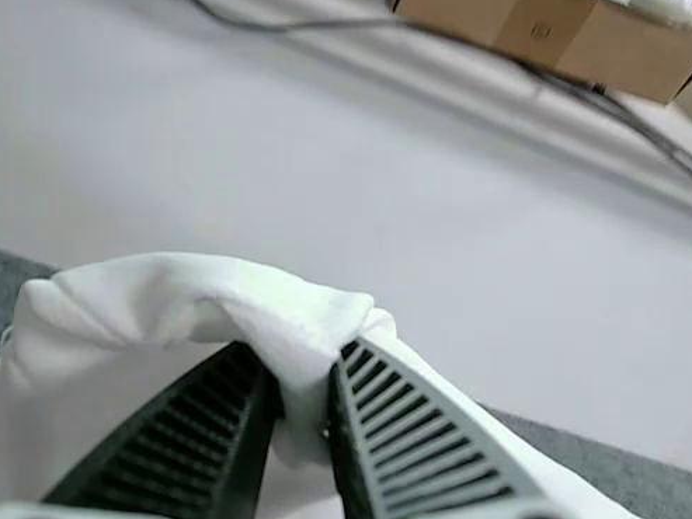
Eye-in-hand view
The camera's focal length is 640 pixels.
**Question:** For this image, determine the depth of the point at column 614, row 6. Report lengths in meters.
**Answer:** That's 0.313 m.

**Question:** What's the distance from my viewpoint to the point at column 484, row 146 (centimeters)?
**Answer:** It's 39.5 cm away.

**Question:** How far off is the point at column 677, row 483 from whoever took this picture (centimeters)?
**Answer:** That's 62.5 cm.

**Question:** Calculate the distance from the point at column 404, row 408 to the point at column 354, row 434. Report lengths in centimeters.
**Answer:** Roughly 1.0 cm in a straight line.

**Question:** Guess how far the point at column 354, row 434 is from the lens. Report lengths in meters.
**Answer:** About 0.098 m from the camera.

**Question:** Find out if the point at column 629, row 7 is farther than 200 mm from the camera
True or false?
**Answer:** true

